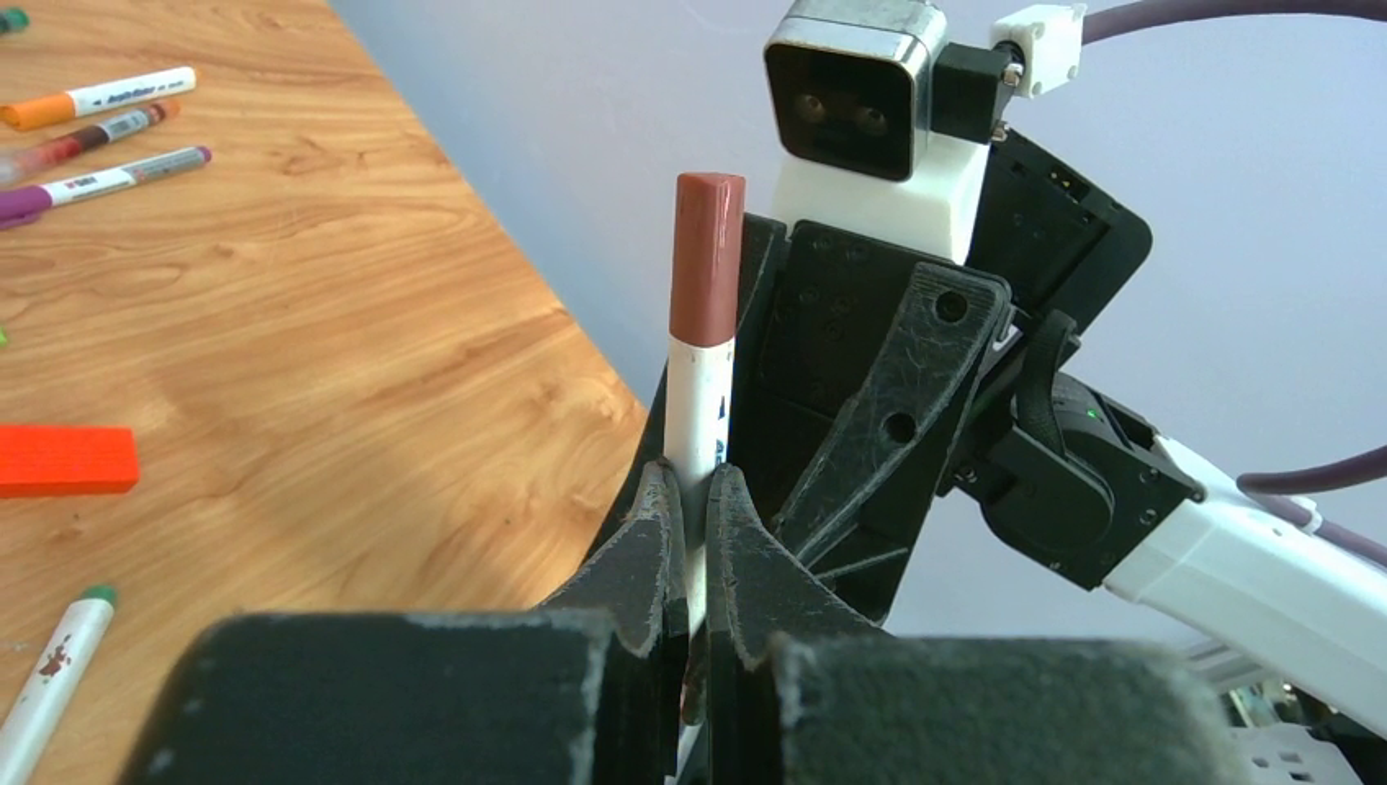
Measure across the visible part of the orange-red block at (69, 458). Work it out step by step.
Actual size ≈ 2.6 cm
Endpoints: (69, 427), (69, 494)
Size in the image = 494 - 427 = 67 px
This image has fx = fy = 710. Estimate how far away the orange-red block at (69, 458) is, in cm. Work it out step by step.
Depth = focal length · actual size / size in the image = 710 · 2.6 / 67 = 27.6 cm
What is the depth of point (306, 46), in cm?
54.6
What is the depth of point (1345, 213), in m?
0.488
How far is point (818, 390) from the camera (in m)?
0.204
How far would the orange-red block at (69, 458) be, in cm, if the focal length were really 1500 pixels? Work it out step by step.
Depth = focal length · actual size / size in the image = 1500 · 2.6 / 67 = 58.2 cm
